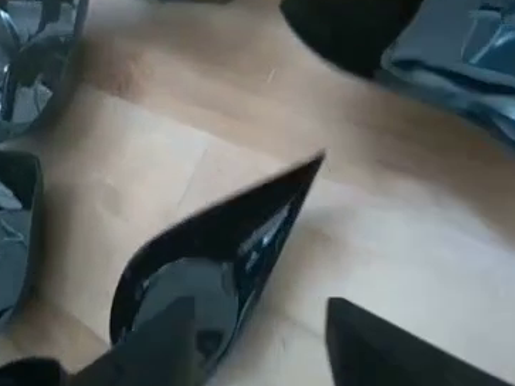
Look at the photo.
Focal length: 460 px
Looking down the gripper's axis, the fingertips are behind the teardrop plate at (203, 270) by 1.0 in.
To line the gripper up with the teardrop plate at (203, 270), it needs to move 0.6 in to the left.
